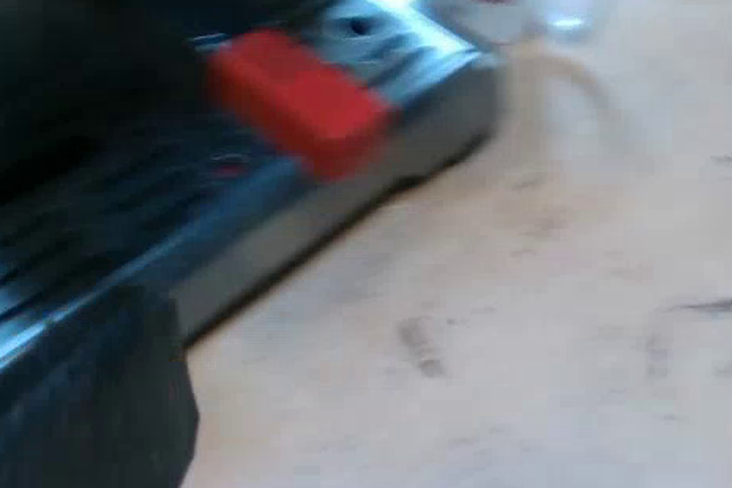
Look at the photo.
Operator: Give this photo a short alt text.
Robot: Blurry close-up of a metal device on a tabletop
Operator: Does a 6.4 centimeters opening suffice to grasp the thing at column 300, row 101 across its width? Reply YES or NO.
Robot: YES.
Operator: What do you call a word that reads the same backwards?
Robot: A palindrome
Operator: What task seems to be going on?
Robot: Possibly handling a metal appliance; too blurry to be sure
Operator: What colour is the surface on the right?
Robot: It is a pale beige or off-white with darker marks.
